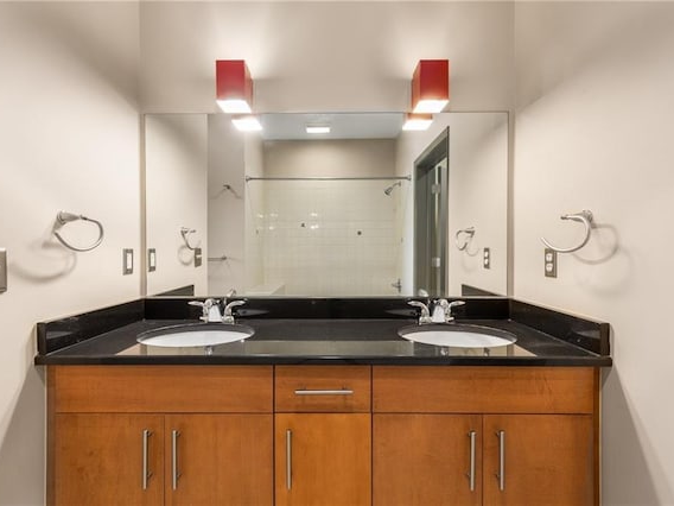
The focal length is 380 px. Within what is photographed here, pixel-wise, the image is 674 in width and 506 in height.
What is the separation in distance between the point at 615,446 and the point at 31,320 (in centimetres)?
177

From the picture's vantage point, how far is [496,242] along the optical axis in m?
1.75

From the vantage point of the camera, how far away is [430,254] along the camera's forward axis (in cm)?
178

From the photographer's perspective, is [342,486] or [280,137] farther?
[280,137]

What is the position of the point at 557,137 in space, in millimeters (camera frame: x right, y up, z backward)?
(798, 421, -1404)

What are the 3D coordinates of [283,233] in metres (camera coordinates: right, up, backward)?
(-0.25, 0.09, -1.74)

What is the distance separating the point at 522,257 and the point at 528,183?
31cm

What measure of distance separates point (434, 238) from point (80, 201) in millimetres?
1444

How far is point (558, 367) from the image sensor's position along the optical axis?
1.18 metres

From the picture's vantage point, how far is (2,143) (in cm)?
101

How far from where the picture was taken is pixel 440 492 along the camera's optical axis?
1.17 meters

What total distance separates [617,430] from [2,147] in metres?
1.91

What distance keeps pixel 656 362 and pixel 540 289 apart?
0.55 m

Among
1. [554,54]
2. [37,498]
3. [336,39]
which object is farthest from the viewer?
[336,39]

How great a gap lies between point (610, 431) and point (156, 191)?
6.34ft

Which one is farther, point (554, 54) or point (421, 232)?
point (421, 232)

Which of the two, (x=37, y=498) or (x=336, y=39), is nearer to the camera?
(x=37, y=498)

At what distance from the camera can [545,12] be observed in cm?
149

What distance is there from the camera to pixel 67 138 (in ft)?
4.09

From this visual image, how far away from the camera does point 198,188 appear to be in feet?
5.86

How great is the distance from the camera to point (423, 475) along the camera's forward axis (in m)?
1.17

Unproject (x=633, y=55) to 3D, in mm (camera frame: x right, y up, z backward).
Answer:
(811, 542, -1066)

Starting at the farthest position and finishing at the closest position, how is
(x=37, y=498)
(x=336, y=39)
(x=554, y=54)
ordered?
(x=336, y=39) → (x=554, y=54) → (x=37, y=498)
